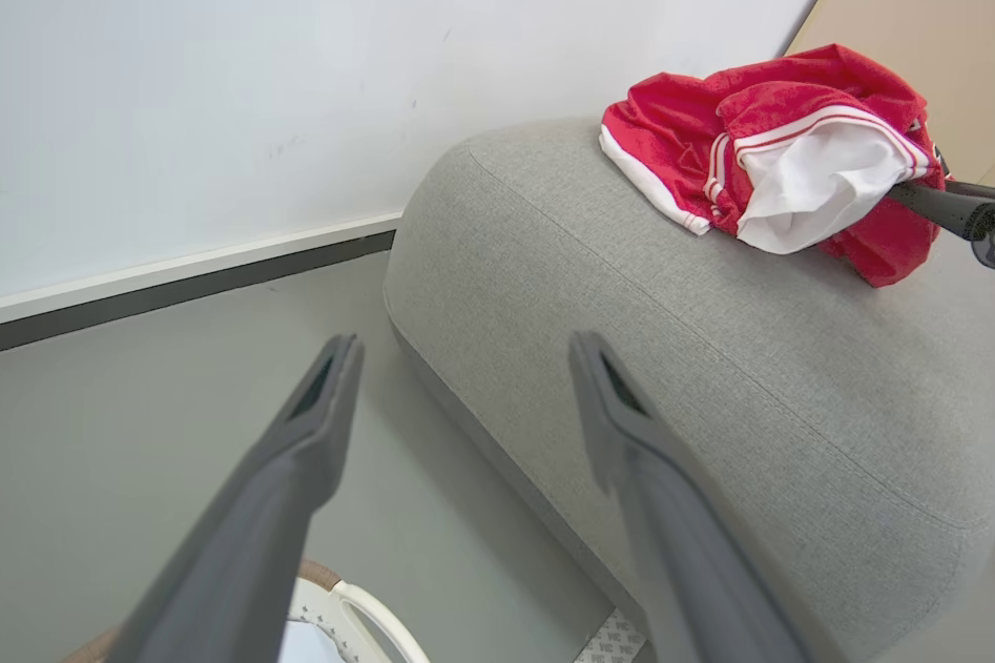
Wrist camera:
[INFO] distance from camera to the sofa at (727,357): 36.3 cm
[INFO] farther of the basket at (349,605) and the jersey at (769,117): the jersey
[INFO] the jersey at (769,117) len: 26.9 cm
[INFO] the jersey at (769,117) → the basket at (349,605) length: 49.4 cm
